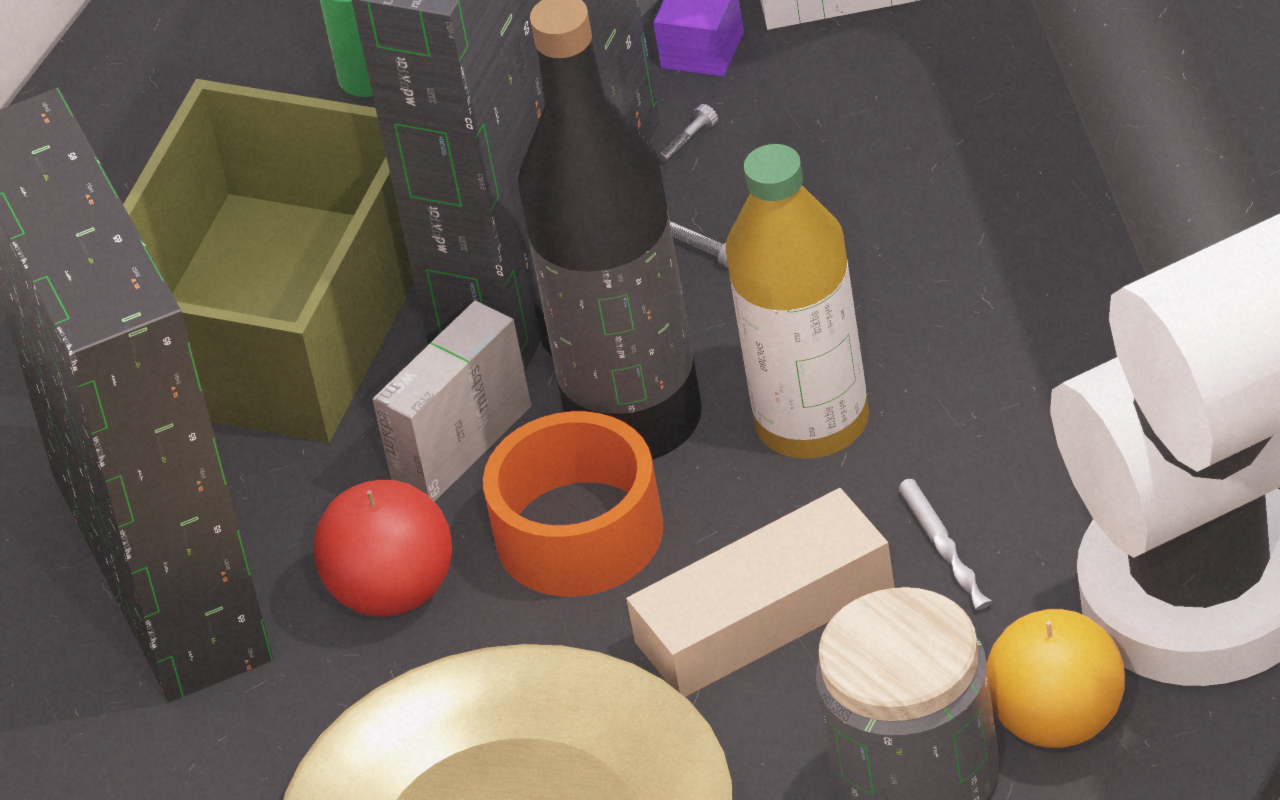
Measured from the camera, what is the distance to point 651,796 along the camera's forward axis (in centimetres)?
303.4

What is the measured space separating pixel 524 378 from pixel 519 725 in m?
0.239

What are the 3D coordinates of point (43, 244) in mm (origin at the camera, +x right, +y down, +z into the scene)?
(-306, -80, 2996)

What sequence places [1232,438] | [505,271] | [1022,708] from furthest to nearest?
1. [505,271]
2. [1022,708]
3. [1232,438]

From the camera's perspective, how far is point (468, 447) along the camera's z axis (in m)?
3.215

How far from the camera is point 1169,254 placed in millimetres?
2862

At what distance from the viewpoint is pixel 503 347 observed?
3.203 metres

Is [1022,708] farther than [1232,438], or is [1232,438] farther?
[1022,708]

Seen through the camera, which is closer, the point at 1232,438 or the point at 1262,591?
the point at 1232,438

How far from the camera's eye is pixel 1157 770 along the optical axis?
3.011 metres

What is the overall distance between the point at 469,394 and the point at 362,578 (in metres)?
0.140

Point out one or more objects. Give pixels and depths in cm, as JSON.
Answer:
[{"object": "block", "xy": [759, 592], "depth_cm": 308.4}, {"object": "bottle", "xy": [604, 246], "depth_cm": 309.1}]

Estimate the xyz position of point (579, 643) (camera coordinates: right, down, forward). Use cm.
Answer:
(-3.2, 13.0, 312.3)

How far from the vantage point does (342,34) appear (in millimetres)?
3409

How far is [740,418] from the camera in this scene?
3224 millimetres

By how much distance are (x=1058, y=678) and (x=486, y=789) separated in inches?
12.17

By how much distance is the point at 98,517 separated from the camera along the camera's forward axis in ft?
10.199

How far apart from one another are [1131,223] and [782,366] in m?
0.298
